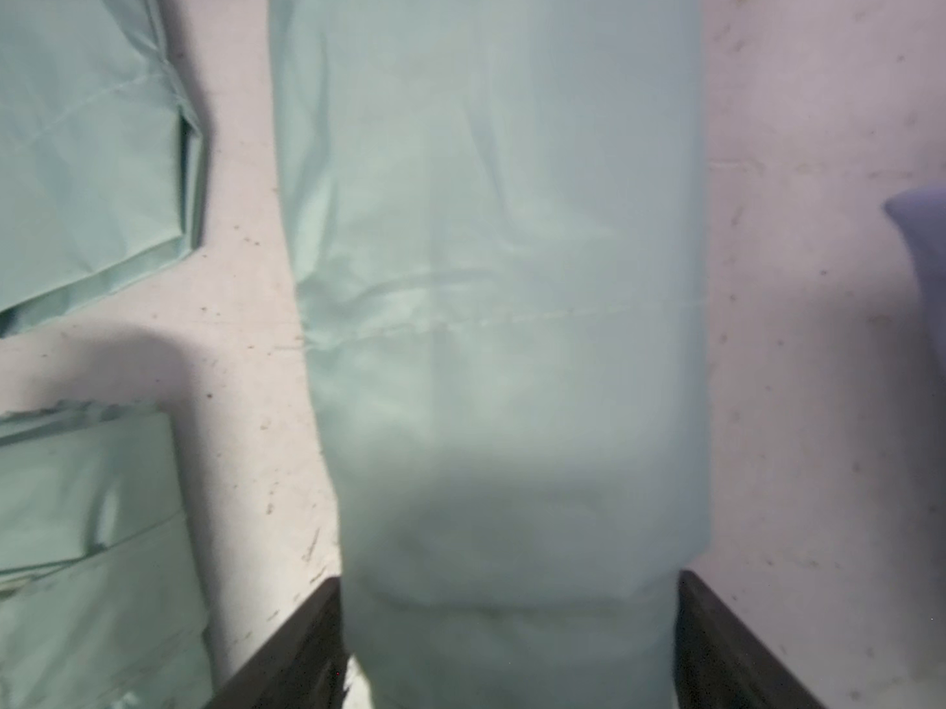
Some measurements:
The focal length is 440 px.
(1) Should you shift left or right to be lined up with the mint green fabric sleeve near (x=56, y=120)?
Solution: left
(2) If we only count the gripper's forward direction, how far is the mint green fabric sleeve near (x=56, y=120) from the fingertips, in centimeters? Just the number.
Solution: 7.1
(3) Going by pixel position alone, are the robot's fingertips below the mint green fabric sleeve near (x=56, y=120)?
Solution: yes
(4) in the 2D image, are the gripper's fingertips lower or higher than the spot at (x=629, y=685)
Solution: higher
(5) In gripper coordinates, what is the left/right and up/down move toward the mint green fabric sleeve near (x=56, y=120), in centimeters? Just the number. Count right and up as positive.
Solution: -12.6, 8.8
